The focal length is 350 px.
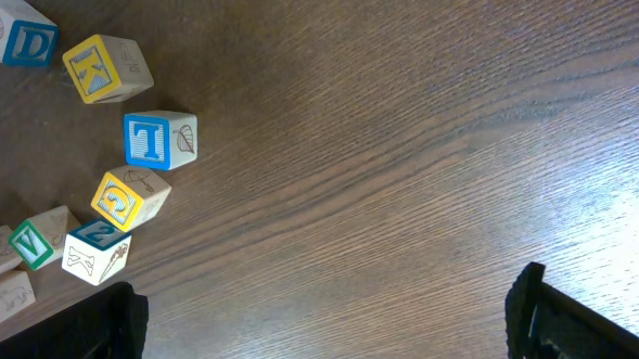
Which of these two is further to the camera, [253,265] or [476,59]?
[253,265]

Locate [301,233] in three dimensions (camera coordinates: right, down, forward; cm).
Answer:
(-1.2, 3.5, 23.0)

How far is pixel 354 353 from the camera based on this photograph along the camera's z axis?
0.809ft

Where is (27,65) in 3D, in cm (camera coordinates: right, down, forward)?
(-19.3, -7.5, 22.3)

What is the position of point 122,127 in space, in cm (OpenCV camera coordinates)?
(-13.6, -3.6, 23.7)

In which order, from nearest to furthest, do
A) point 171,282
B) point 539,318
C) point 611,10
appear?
point 539,318 → point 611,10 → point 171,282

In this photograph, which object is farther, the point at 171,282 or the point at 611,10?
the point at 171,282

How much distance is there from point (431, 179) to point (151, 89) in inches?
7.29

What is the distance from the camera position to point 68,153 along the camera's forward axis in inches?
9.92

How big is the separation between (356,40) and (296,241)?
129mm

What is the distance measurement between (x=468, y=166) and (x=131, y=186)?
0.201 m

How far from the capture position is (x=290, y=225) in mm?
231

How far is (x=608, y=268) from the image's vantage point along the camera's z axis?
7.84 inches

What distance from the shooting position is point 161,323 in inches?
10.88

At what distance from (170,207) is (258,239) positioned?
0.222 ft

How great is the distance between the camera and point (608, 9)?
169 millimetres

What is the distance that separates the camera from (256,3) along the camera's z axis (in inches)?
7.84

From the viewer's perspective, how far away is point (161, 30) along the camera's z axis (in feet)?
0.702

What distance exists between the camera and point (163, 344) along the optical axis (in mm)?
282

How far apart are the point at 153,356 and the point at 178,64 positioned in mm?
236

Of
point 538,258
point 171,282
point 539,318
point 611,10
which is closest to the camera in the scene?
point 539,318

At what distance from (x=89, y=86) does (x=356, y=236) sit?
183 millimetres

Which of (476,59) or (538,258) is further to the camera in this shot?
(538,258)
